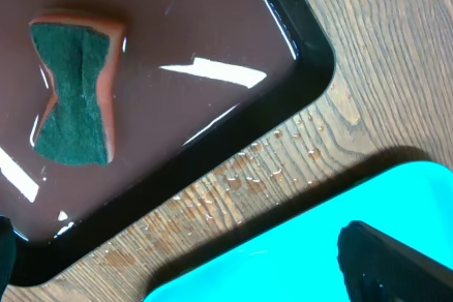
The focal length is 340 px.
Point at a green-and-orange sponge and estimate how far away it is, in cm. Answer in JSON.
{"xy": [76, 90], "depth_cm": 20.2}
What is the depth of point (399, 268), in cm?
7.1
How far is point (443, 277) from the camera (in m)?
0.063
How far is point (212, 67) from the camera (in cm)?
23.2
